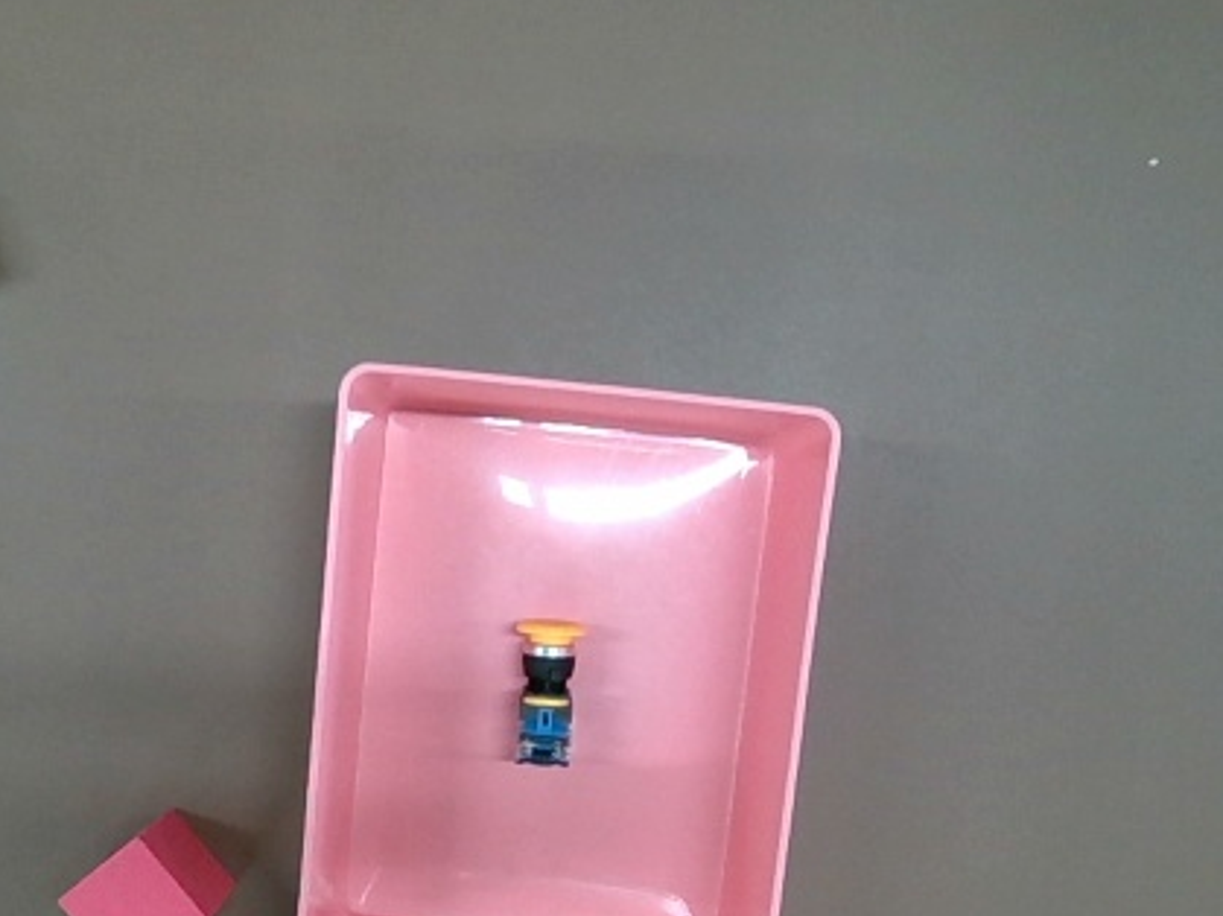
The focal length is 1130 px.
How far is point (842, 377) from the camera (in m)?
0.629
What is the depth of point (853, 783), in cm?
65.4
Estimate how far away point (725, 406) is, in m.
0.546
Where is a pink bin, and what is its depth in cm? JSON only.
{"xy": [596, 894], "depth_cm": 66.3}
